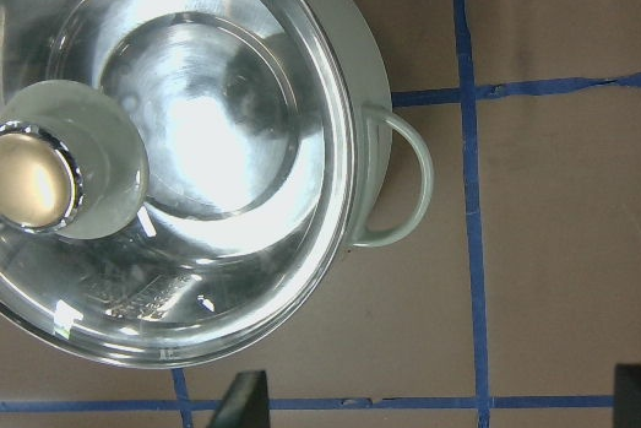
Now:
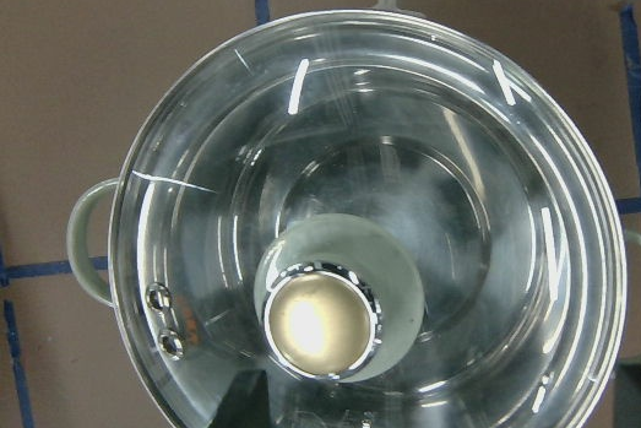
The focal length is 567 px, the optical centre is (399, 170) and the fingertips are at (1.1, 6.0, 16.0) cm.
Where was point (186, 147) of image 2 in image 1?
out of view
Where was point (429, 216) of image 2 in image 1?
[236, 100]
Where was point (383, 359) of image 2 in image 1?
[96, 224]
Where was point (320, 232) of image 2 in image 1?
[49, 96]
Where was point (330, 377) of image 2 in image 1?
[43, 231]
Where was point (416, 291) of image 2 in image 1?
[137, 163]
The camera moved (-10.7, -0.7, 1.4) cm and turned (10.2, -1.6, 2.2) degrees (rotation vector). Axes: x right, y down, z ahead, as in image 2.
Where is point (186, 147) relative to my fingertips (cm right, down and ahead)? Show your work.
Match in image 1: out of view, so can't triangulate
Depth ≈ 28.2 cm
Right of the camera = (x - centre x) · depth / focal length = (186 - 399) · 28.2 / 567 = -10.6 cm
Down from the camera = (y - centre y) · depth / focal length = (147 - 170) · 28.2 / 567 = -1.1 cm
Offset = (right, down, depth) - fingertips = (-10.6, -1.1, 28.2) - (1.1, 6.0, 16.0) = (-11.7, -7.1, 12.2) cm
Between the fingers? no
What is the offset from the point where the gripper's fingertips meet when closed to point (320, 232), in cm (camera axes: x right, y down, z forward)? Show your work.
Match in image 1: (49, 96)
Lens distortion: small
With the camera's turn undone = (49, 96) rotated by (-10.2, 1.6, -2.2) degrees = (72, 211)
Shift in x = 72 - 320 = -248 px
Pixels from centre = 72 - 399 = -327 px
Depth = (focal length · move right - pixels from centre · move ahead) / shift = (567 · (-10.7) - (-327) · 1.4) / (-248) = (-6066.9 - (-457.8)) / (-248) = -5609.1 / (-248) = 22.6 cm
Right of the camera = (x - centre x) · depth / focal length = (320 - 399) · 22.6 / 567 = -3.1 cm
Down from the camera = (y - centre y) · depth / focal length = (232 - 170) · 22.6 / 567 = 2.5 cm
Offset = (right, down, depth) - fingertips = (-3.1, 2.5, 22.6) - (1.1, 6.0, 16.0) = (-4.2, -3.5, 6.6) cm
Between the fingers? no
